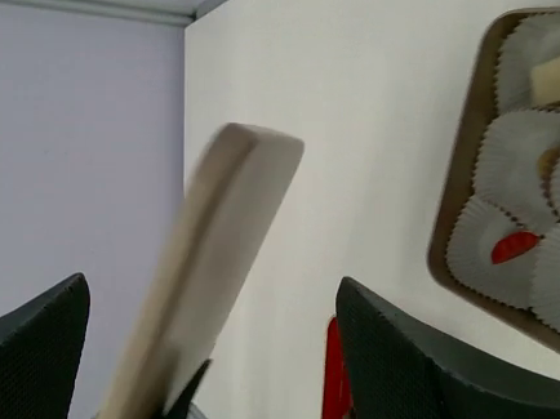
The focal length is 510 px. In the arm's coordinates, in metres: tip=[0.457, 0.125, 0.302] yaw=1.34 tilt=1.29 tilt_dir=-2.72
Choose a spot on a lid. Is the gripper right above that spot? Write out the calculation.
Lid: at (200, 276)
Where the gripper would land: right of the image
Gap right in the image ≈ -0.047 m
Gap up in the image ≈ -0.003 m
Image right, in the arm's axes = (cos(yaw), sin(yaw)) = (cos(1.34), sin(1.34)) = (0.229, 0.973)
Image up, in the arm's axes = (-sin(yaw), cos(yaw)) = (-0.973, 0.229)
Move = gap right · image right + gap up · image up = -0.047 · (0.229, 0.973) + (-0.003) · (-0.973, 0.229) = (-0.008, -0.046) m
Target = tip + move = (0.457, 0.125) + (-0.008, -0.046) = (0.449, 0.079) m
Length of the move = √((-0.008)² + (-0.046)²) = 0.047 m
Lined up (within 0.02 m)? 0.047 ≥ 0.02, so no
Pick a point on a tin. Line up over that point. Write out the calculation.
Tin: at (465, 147)
Where the gripper would land: right of the image
Gap right in the image ≈ -0.102 m
Gap up in the image ≈ 0.071 m
Image right, in the arm's axes = (cos(yaw), sin(yaw)) = (cos(1.34), sin(1.34)) = (0.229, 0.973)
Image up, in the arm's axes = (-sin(yaw), cos(yaw)) = (-0.973, 0.229)
Move = gap right · image right + gap up · image up = -0.102 · (0.229, 0.973) + 0.071 · (-0.973, 0.229) = (-0.092, -0.083) m
Target = tip + move = (0.457, 0.125) + (-0.092, -0.083) = (0.365, 0.042) m
Length of the move = √((-0.092)² + (-0.083)²) = 0.124 m
Lined up before moving (within 0.02 m)? 0.124 ≥ 0.02, so no
